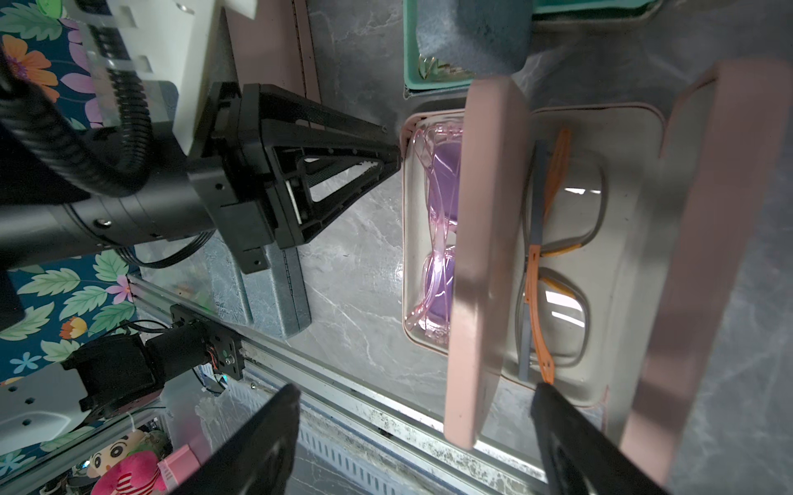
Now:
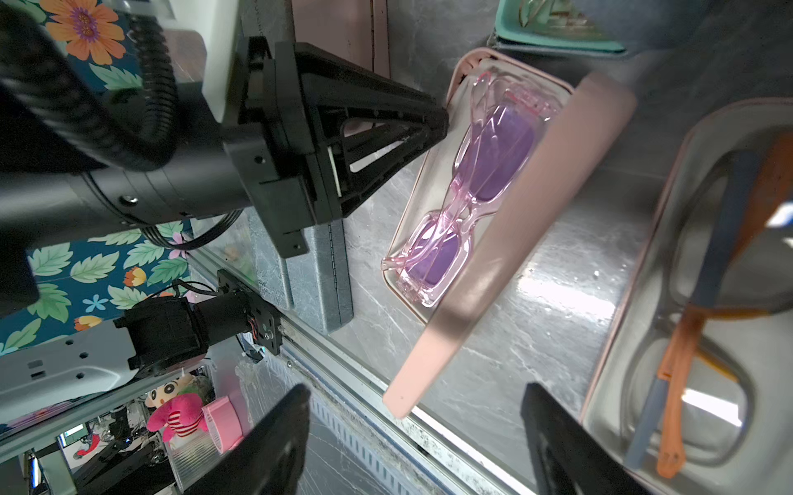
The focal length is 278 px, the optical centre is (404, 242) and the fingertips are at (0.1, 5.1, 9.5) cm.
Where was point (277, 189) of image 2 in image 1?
[237, 211]
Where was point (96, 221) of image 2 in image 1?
[73, 243]
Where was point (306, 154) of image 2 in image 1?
[264, 180]
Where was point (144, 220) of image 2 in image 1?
[117, 241]
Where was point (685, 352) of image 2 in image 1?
[533, 279]
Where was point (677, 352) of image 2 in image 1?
[530, 280]
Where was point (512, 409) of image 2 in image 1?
[448, 369]
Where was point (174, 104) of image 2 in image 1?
[149, 141]
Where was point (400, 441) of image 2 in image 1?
[364, 430]
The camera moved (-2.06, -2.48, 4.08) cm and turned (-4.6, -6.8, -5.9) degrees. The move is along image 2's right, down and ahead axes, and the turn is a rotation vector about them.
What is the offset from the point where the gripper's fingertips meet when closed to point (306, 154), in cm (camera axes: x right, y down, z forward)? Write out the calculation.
In image 1: (264, 180)
Lens distortion: small
Corrected for the turn = (264, 180) rotated by (4.6, 6.8, 5.9) degrees = (308, 148)
Disparity in y = 148 - 154 = -6 px, too small to triangulate
Depth by eye: about 11.7 cm
Right of the camera: about -4.1 cm
Down from the camera: about -3.5 cm
Offset = (right, down, depth) - fingertips = (-4.1, -3.5, 11.7) - (0.1, 5.1, 9.5) = (-4.2, -8.6, 2.2) cm
If I closed now, would that point be between the fingertips? no
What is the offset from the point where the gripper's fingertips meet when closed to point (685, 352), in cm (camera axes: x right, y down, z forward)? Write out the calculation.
In image 1: (533, 279)
Lens distortion: small
Corrected for the turn = (533, 279) rotated by (4.6, 6.8, 5.9) degrees = (570, 274)
Disparity in x = 570 - 685 = -115 px
Pixels from centre = 570 - 404 = 166 px
Depth = (focal length * move right - pixels from centre * move ahead) / disparity = (278 * (-2.06) - 166 * 4.08) / (-115) = (-572.68 - 677.28) / (-115) = -1249.96 / (-115) = 10.9 cm
Right of the camera: about 11.0 cm
Down from the camera: about 4.1 cm
Offset = (right, down, depth) - fingertips = (11.0, 4.1, 10.9) - (0.1, 5.1, 9.5) = (10.9, -1.0, 1.4) cm
If I closed now, would that point be between the fingertips? no
